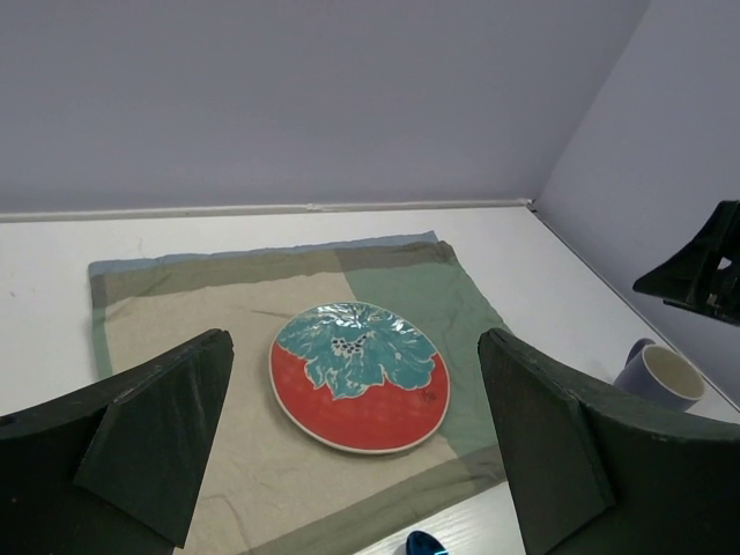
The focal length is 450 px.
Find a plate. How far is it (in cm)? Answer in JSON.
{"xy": [361, 380], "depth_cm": 53.1}
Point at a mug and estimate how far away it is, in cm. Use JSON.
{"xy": [656, 375], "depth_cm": 56.6}
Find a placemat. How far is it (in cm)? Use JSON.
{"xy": [281, 494], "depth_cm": 41.4}
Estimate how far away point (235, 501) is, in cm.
39.9
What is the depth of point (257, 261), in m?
0.63
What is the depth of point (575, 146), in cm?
94.8
